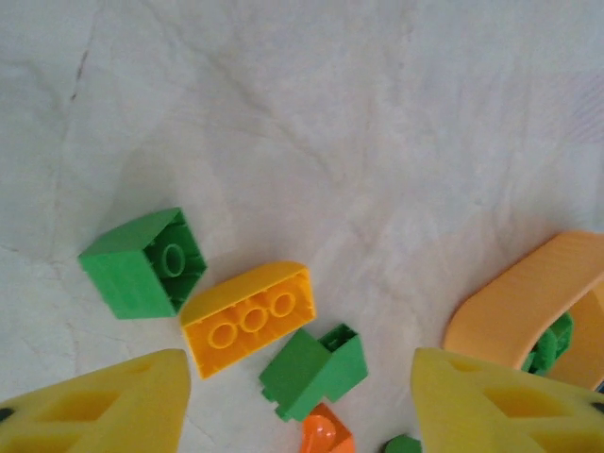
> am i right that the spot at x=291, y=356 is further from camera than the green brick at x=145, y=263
Yes.
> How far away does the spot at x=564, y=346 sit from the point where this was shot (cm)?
The depth is 34.9 cm.
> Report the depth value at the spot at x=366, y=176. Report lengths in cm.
It's 21.6 cm away.
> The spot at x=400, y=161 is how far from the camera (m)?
Roughly 0.227 m from the viewpoint.
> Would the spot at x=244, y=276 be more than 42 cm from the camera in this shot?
No.
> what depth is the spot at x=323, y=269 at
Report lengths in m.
0.217 m from the camera.
